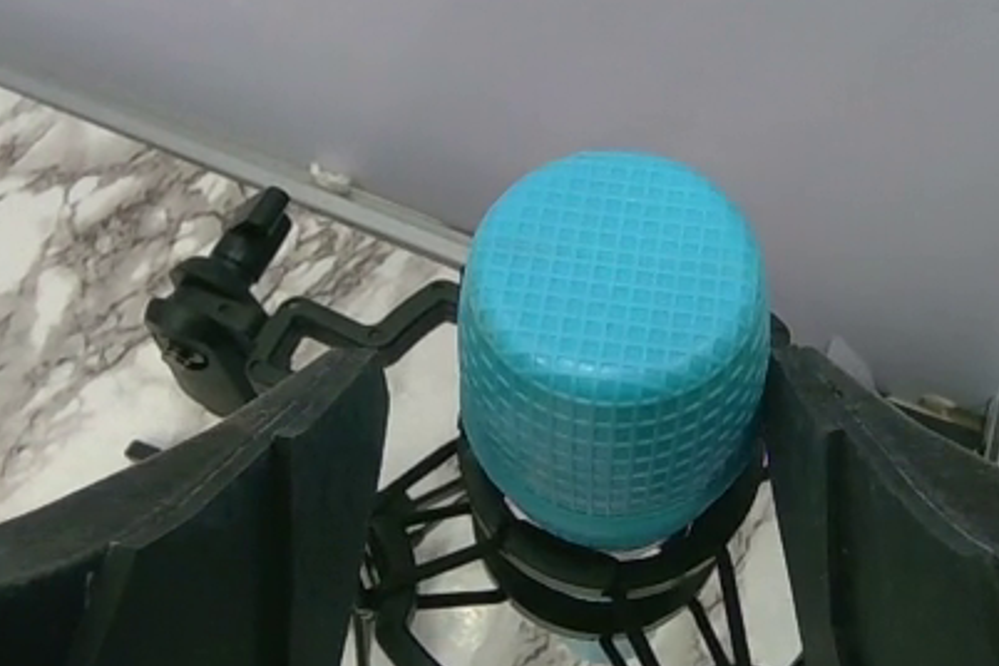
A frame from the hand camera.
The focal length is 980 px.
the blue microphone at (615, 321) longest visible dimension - 60 mm
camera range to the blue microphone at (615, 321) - 125 mm
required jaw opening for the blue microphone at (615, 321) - 42 mm
